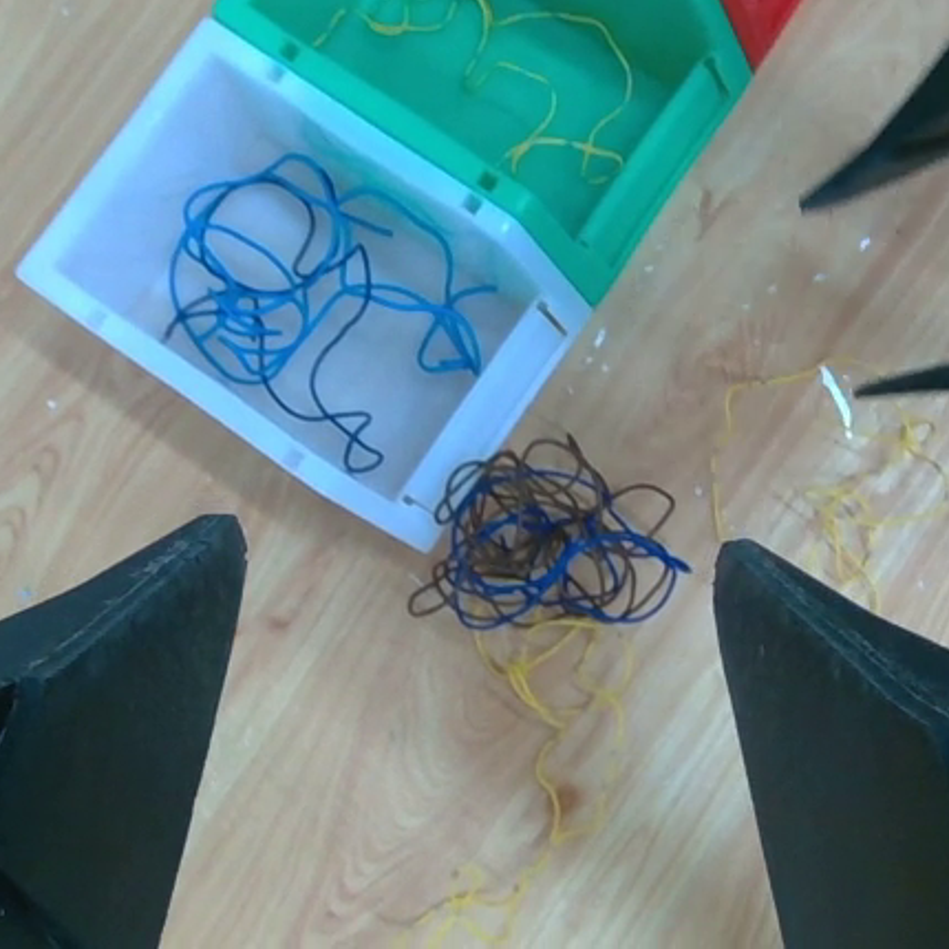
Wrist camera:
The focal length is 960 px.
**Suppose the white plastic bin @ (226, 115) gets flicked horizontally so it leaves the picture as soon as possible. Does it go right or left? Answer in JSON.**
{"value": "left"}

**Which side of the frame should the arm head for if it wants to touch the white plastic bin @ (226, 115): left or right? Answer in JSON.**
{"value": "left"}

